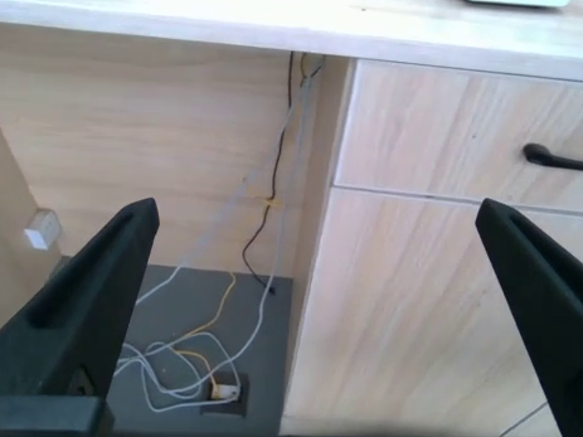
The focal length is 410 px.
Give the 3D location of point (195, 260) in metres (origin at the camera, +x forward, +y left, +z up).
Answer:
(1.334, 0.306, -0.135)

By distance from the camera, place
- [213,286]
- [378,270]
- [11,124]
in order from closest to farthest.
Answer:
[378,270] → [11,124] → [213,286]

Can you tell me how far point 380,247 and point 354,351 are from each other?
0.801 feet

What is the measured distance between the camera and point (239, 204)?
114.5 cm

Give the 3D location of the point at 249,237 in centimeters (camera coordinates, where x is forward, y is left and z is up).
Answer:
(123.5, 12.4, -5.9)

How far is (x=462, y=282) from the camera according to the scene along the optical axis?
1.537 feet

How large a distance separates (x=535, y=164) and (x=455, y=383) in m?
0.445

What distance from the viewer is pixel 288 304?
4.185 ft

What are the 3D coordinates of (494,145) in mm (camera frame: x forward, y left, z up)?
(335, -161, 58)

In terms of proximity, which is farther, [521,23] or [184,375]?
[184,375]

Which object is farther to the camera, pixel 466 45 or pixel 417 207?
pixel 417 207

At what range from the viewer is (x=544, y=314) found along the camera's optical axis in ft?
0.322

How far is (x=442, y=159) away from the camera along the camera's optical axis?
13.75 inches

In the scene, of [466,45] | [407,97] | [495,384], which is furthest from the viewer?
[495,384]

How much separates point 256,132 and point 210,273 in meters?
0.549

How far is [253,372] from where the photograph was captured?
113.9 cm

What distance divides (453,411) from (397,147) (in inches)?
23.99

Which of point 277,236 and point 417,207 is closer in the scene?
point 417,207

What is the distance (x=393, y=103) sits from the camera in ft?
1.038

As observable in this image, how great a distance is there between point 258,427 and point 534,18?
3.369 ft

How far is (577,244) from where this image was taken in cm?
41.1

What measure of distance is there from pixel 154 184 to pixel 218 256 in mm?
315

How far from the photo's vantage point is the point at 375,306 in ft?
1.703
